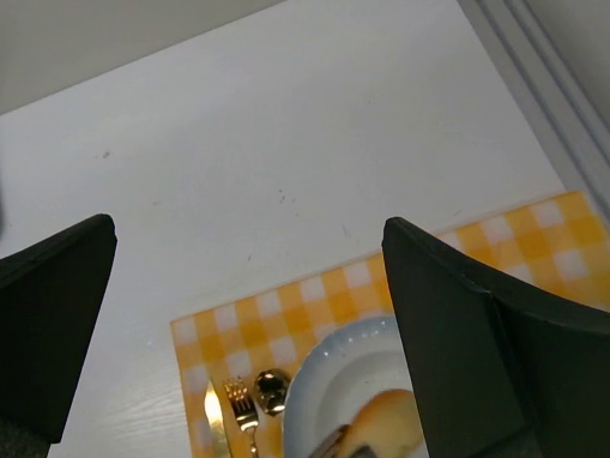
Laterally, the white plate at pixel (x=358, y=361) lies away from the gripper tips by ten centimetres to the right.
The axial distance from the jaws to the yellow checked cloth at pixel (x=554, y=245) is sixteen centimetres.
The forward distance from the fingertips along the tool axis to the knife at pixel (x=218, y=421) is three centimetres.
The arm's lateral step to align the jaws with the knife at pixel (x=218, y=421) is four centimetres to the left.
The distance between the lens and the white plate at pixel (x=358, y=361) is forty-five centimetres.
